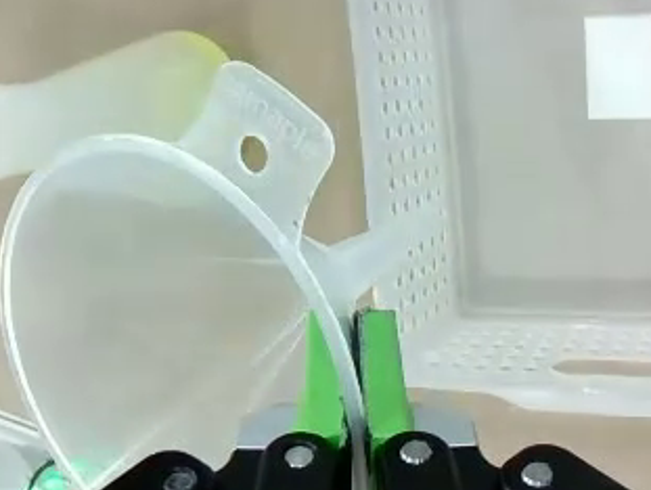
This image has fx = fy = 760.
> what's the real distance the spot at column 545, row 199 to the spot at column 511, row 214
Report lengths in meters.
0.020 meters.
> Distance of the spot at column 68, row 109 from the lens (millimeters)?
367 millimeters.
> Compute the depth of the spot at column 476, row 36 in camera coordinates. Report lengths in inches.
15.1 inches.
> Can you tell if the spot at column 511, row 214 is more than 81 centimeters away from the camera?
No.
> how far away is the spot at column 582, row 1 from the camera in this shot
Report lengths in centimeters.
34.9 centimeters.
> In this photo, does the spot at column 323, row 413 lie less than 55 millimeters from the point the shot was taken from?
No.
